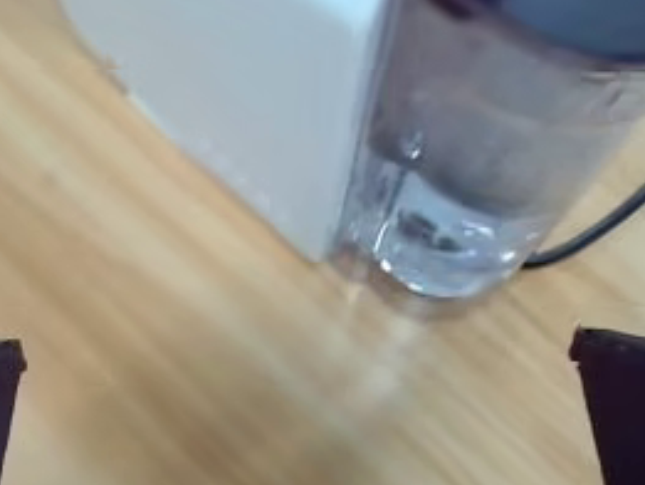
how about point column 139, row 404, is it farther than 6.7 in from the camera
Yes
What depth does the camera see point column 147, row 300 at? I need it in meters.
0.322
